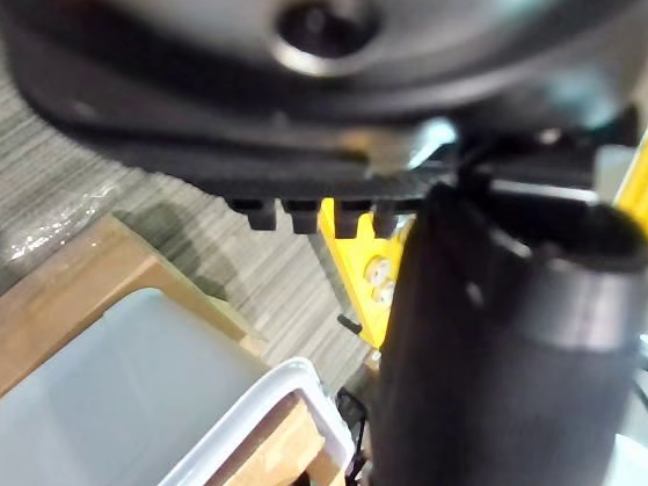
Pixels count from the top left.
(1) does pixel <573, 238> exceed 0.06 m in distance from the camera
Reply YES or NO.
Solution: NO
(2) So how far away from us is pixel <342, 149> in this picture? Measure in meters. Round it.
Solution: 0.05 m
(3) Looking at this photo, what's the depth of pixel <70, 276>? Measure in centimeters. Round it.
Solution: 57 cm
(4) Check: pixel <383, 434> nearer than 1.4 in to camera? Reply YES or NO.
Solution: NO
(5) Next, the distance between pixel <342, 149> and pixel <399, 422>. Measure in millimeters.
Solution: 51 mm
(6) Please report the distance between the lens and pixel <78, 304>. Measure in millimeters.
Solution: 532 mm
